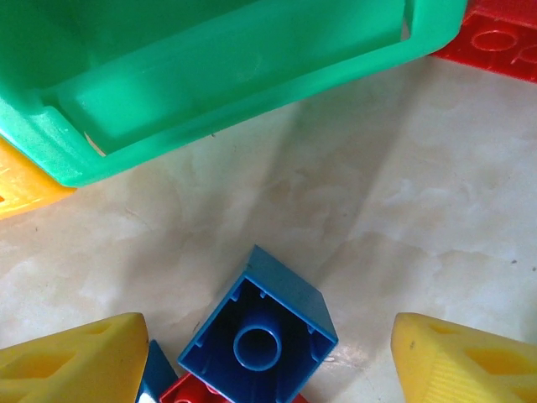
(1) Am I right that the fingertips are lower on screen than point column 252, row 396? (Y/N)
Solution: N
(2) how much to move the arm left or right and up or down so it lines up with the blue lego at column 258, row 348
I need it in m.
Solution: left: 0.004, down: 0.017
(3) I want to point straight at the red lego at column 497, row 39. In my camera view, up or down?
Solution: up
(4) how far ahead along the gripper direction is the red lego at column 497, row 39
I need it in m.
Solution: 0.045
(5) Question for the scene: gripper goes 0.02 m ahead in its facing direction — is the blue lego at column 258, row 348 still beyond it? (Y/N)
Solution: N
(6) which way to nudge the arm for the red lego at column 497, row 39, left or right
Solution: right
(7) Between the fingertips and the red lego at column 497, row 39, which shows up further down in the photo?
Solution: the fingertips
